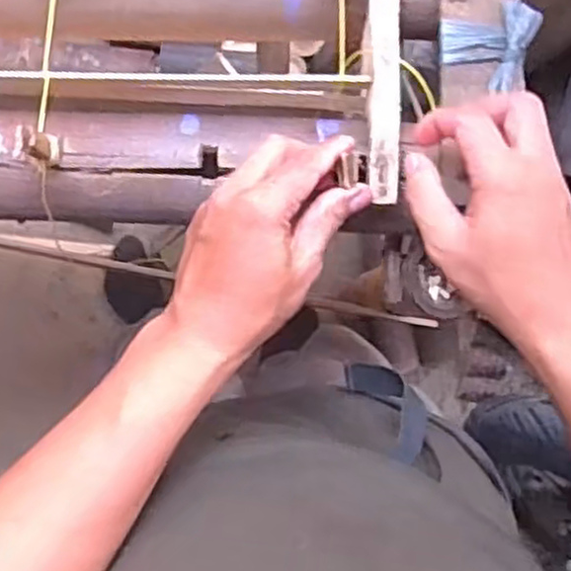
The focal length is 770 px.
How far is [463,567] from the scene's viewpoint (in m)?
0.355

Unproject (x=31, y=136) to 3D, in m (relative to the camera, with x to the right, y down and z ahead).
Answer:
(-0.146, -0.088, 0.441)

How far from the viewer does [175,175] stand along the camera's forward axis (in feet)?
1.609

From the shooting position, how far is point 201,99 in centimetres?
51.0

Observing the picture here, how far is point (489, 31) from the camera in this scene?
0.482 meters

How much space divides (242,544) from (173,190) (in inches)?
8.76

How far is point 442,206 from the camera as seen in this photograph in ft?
1.392

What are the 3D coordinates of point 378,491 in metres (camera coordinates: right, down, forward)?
(0.049, 0.103, 0.409)

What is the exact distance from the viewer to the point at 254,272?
1.375 ft

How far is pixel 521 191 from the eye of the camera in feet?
1.288

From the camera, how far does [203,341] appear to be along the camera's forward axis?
0.421 metres

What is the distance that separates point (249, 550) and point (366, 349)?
1.643 feet

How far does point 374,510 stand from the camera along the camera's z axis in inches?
15.35

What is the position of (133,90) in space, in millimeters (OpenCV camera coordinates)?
(-100, -131, 501)
